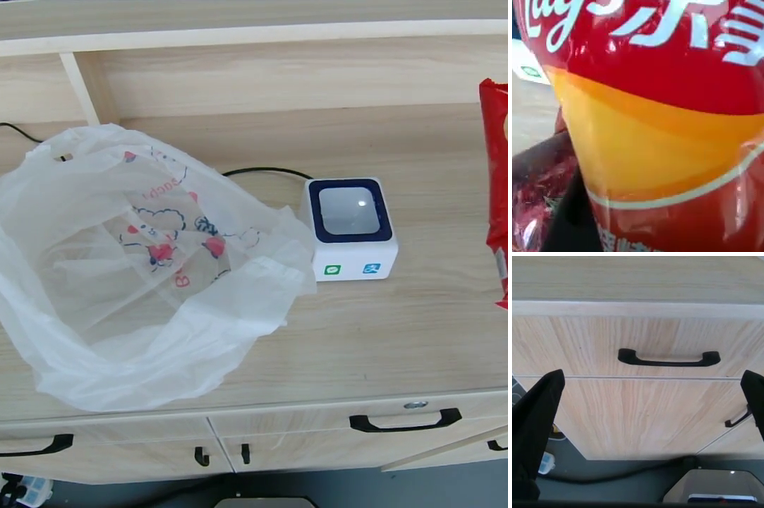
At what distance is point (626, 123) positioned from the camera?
0.203ft

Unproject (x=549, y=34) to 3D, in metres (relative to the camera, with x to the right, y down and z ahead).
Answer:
(-0.018, -0.018, 0.069)

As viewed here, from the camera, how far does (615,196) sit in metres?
0.065

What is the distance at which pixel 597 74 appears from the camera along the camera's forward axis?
6.2cm

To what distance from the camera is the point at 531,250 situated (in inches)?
4.05

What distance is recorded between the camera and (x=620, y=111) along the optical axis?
0.203 ft

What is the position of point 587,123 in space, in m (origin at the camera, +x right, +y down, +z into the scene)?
(-0.010, 0.000, 0.065)

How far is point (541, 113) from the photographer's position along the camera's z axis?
317mm

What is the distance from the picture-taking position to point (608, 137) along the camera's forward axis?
0.063 meters

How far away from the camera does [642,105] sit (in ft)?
0.198

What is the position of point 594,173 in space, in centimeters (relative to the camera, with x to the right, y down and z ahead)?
(-0.9, 0.9, 6.6)

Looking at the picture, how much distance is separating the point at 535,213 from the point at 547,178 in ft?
0.036

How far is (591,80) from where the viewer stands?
0.207 ft
